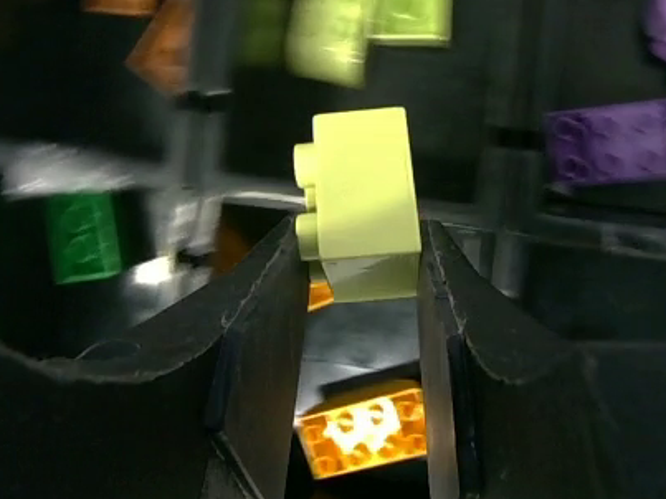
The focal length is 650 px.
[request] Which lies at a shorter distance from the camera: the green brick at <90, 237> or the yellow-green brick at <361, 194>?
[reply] The yellow-green brick
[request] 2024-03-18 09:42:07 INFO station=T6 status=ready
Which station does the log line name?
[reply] The log line names station T6.
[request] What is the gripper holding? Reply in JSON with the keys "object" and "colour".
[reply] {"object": "toy brick", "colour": "yellow-green"}
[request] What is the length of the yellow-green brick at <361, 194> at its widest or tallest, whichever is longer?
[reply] 4.3 centimeters
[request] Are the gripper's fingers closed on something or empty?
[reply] The gripper's fingers are closed on something.
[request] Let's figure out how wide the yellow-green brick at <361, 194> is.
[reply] 2.3 centimeters
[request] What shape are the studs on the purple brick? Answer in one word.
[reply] Round
